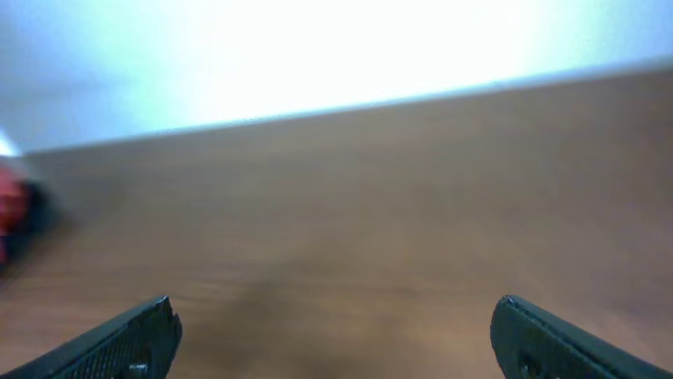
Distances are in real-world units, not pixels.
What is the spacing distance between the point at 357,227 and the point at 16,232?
0.49 m

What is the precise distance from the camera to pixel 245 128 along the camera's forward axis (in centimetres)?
67.3

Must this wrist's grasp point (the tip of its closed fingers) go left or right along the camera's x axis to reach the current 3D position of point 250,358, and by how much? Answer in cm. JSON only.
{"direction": "left", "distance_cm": 6.8}

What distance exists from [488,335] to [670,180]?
0.25m

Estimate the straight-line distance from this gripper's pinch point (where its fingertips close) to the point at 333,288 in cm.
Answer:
22.9

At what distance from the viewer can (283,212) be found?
42.8cm

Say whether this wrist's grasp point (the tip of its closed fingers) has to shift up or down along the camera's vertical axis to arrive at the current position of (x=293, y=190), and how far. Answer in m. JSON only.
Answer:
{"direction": "up", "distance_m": 0.033}

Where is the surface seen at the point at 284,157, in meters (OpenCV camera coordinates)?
(-0.078, -0.050, 0.543)

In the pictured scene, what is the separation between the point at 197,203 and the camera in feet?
1.62

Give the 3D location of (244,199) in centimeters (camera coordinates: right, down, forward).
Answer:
(-12.3, 1.5, 47.4)

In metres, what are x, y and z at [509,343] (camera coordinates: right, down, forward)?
(0.045, 0.040, 0.087)

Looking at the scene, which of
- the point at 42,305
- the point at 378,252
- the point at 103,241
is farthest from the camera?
the point at 103,241

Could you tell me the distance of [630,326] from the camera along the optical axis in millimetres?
233

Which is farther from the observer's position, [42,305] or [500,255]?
[42,305]

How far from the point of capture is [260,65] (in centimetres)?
61.6

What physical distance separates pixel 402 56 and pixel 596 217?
36.8 cm

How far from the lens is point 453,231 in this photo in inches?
13.39

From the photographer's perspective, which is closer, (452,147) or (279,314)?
(279,314)

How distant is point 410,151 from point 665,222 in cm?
26.8

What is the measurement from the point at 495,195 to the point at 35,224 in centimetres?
65.1

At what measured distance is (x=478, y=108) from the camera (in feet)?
1.72

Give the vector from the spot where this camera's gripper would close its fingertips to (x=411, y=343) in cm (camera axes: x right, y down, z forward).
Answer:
(6.0, 8.3, 16.4)

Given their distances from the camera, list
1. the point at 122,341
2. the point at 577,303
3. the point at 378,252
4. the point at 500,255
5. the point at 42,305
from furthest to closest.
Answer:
the point at 42,305
the point at 378,252
the point at 500,255
the point at 577,303
the point at 122,341

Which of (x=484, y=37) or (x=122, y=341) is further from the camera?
(x=484, y=37)

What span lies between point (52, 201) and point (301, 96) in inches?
19.26

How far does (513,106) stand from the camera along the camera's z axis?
0.51 metres

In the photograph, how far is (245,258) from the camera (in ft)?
1.24
